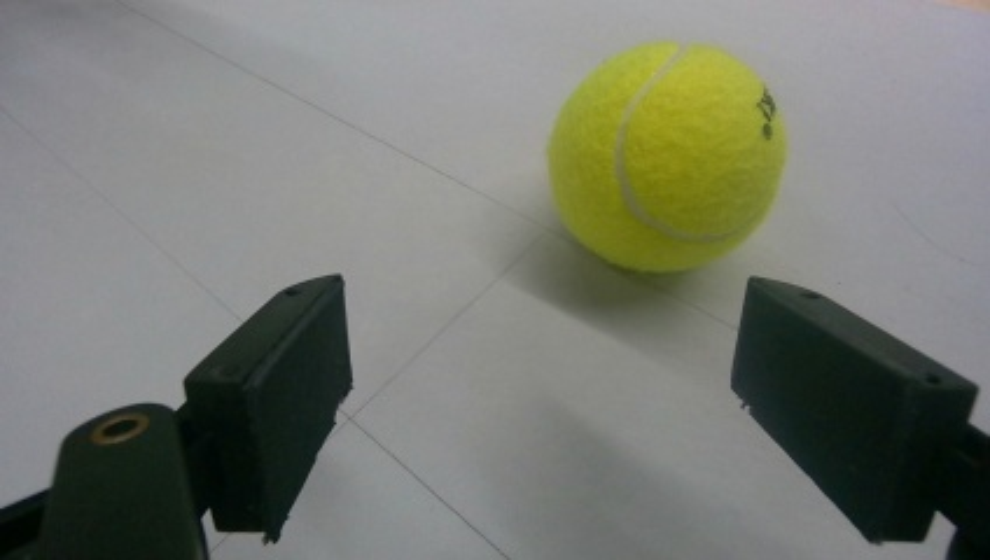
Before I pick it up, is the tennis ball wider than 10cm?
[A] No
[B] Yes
A

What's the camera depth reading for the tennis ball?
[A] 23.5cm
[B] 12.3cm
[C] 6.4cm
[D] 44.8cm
B

